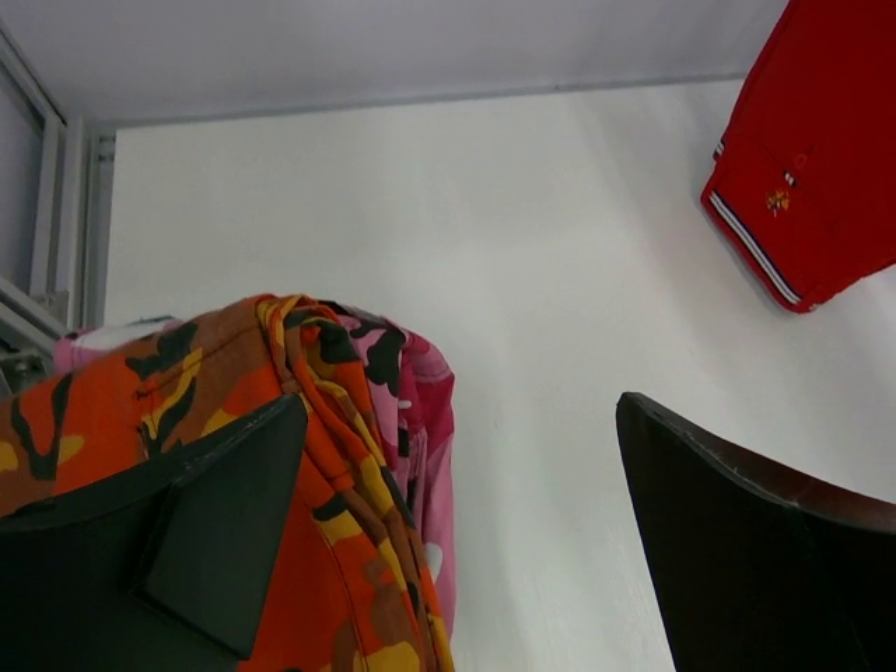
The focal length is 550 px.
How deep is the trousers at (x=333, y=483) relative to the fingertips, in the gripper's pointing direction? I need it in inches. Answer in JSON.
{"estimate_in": 1.6}

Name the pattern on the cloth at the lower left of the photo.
camouflage

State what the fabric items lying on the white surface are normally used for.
being worn as clothing

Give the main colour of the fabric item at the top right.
red

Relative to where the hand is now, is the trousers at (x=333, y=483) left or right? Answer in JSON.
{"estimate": "left"}

